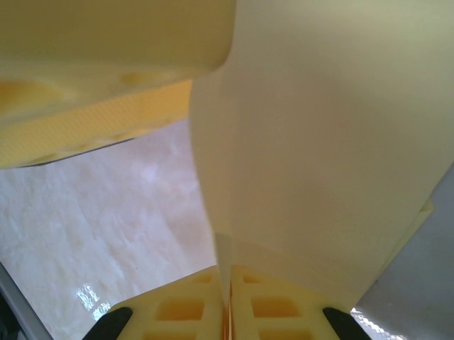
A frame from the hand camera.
What left/right and up/down correction puts the paper at x=319, y=142 dead ahead of the jaws? (Unit: millimetres) Answer in JSON. Count left and down as positive. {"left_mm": -33, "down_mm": -38}
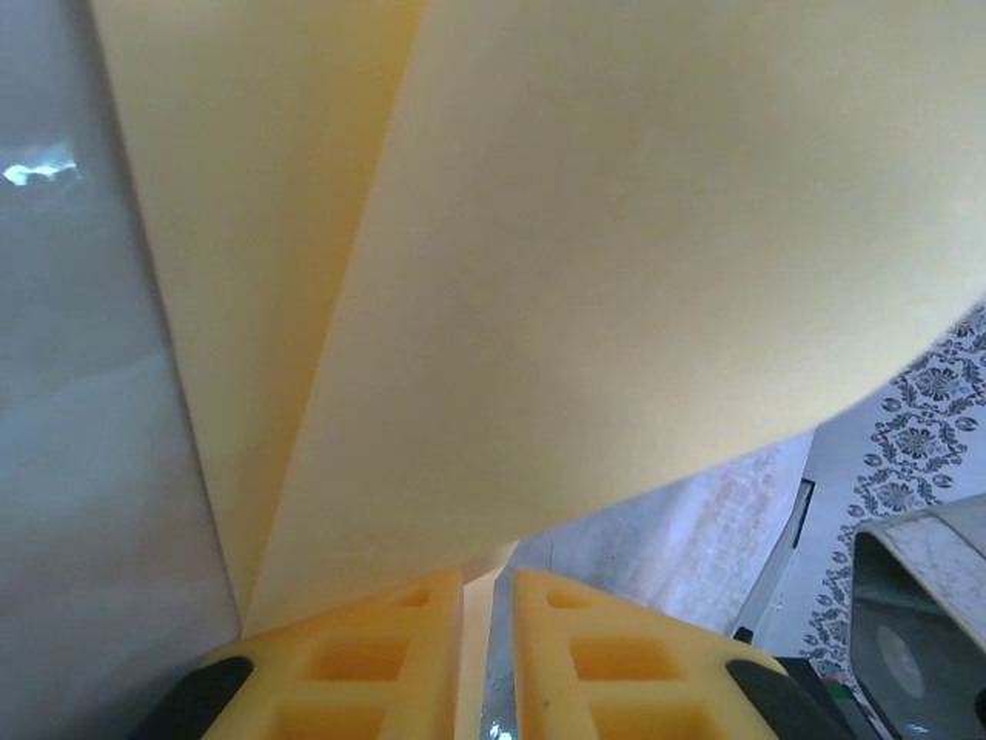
What left/right and up/down correction puts the paper at x=617, y=279 dead ahead of the jaws? (Unit: millimetres) Answer in JSON. Positive means left and down. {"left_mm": -15, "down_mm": -50}
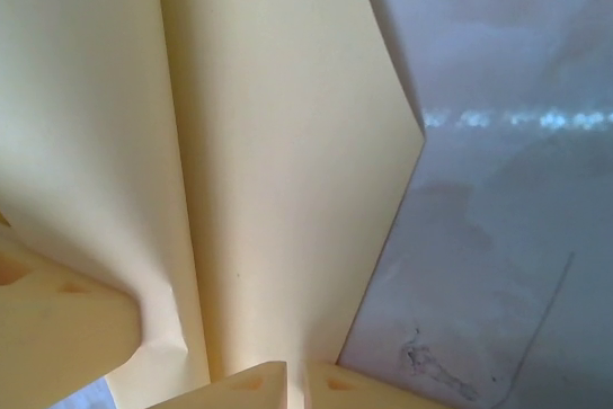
What left/right and up/down correction puts the paper at x=273, y=165 dead ahead of the jaws? (Unit: millimetres) Answer in JSON. Use signs: + is left and down. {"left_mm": 5, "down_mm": -44}
